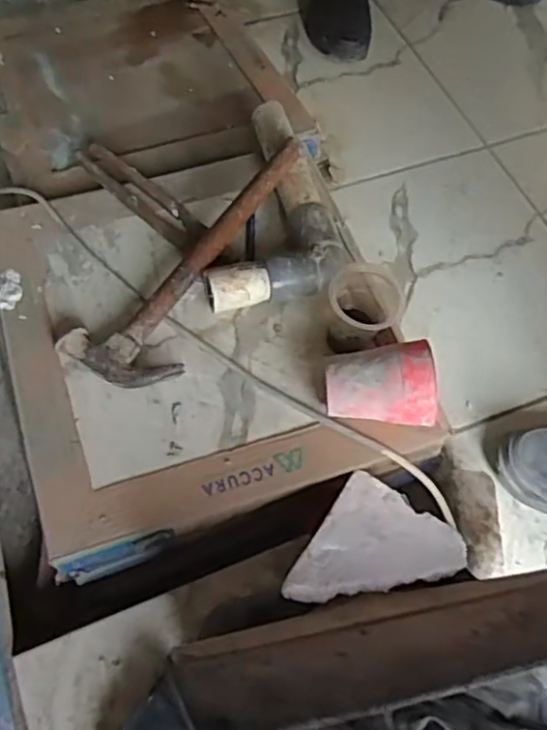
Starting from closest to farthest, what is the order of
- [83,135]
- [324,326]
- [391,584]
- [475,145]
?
[391,584] < [324,326] < [83,135] < [475,145]

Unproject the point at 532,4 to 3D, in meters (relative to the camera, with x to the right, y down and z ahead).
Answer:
(0.483, -0.676, 1.238)

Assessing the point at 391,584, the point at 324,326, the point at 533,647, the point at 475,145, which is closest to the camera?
the point at 533,647

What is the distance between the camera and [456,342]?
3.049 ft

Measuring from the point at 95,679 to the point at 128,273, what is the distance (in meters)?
0.40

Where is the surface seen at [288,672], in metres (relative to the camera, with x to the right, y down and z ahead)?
(0.009, 0.215, 0.493)

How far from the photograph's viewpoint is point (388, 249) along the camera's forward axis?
967mm

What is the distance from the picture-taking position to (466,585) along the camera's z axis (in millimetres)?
628

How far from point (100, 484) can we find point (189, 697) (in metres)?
0.22

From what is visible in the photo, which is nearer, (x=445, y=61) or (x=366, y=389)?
(x=366, y=389)

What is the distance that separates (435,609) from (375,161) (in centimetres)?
69.4

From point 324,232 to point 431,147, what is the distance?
46.0cm

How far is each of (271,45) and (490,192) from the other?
0.47 m

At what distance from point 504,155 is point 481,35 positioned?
28.8cm

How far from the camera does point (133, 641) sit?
0.61 m

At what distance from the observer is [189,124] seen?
0.88 meters

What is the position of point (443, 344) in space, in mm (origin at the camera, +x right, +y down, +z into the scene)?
(227, -30, 925)

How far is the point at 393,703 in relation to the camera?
47.2cm

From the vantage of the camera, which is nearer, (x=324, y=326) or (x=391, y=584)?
(x=391, y=584)

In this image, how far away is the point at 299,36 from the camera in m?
1.15

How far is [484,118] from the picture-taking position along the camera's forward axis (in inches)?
43.96

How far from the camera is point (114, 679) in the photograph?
0.60m

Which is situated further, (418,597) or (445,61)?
(445,61)
